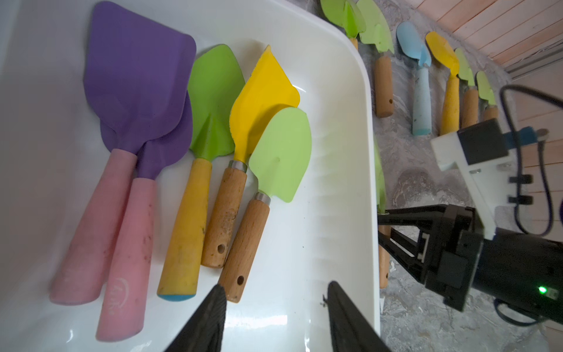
Can you tell how far the storage box at (370, 152) is from the camera?
0.18 metres
Estimate the real-world distance between the pale green shovel at (281, 152) and the storage box at (370, 152).
0.08 metres
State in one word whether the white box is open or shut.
Open
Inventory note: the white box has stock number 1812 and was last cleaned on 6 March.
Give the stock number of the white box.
1812
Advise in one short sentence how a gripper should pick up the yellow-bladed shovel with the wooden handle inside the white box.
Grip it around the middle of its wooden handle and lift it straight up.
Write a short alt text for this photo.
Robot gripper near colourful toy shovels in a white box
